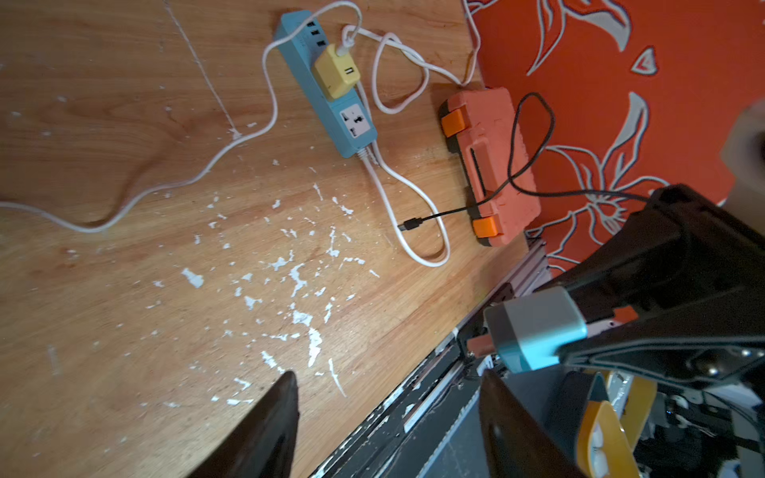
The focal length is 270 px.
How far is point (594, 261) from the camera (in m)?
0.160
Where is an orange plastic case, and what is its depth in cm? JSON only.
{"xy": [488, 124], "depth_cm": 49.7}
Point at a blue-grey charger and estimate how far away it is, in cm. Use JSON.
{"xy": [533, 331], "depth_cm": 14.2}
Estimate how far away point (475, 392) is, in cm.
47.2
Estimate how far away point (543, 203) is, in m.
0.685
